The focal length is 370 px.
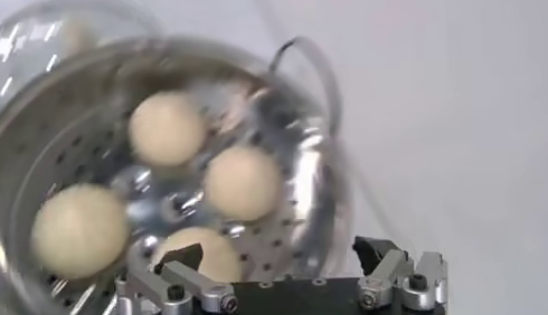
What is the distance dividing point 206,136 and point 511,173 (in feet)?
1.301

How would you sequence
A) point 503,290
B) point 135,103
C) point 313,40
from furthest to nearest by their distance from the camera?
point 313,40, point 503,290, point 135,103

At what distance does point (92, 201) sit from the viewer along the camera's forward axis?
0.297m

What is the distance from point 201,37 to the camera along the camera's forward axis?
2.220 ft

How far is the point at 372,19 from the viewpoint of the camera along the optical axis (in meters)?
0.564

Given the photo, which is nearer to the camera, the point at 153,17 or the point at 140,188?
the point at 140,188

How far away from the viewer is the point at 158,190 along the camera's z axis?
1.190ft

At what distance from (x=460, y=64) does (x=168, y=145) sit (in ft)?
1.327

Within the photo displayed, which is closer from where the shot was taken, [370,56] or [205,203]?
[205,203]

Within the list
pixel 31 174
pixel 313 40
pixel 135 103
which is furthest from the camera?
pixel 313 40

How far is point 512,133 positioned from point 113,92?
492 mm

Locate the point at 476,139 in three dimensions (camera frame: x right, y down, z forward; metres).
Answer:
(0.275, -0.025, 0.508)

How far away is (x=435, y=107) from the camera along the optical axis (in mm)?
533

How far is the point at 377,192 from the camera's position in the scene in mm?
580

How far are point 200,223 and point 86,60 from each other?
18.7 centimetres

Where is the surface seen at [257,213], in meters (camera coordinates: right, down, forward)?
(-0.016, 0.054, 0.352)

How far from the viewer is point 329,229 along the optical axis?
328 millimetres

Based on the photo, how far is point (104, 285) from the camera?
1.009 feet

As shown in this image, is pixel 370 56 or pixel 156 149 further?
pixel 370 56

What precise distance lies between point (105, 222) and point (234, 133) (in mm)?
163

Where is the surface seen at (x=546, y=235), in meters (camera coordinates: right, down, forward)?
(0.337, 0.097, 0.464)

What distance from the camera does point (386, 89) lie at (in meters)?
0.564

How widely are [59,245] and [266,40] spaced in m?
0.545
